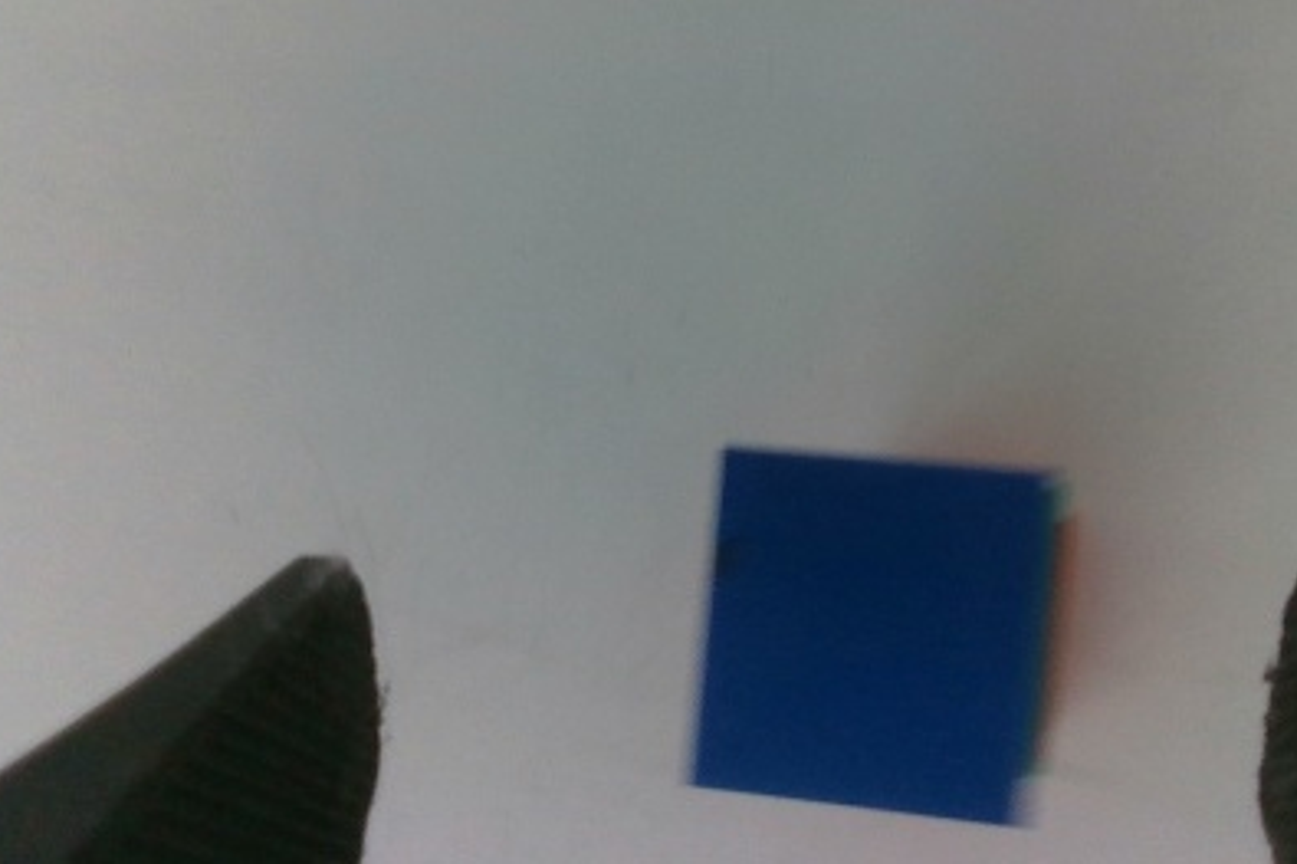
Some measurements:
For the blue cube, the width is 5 cm.
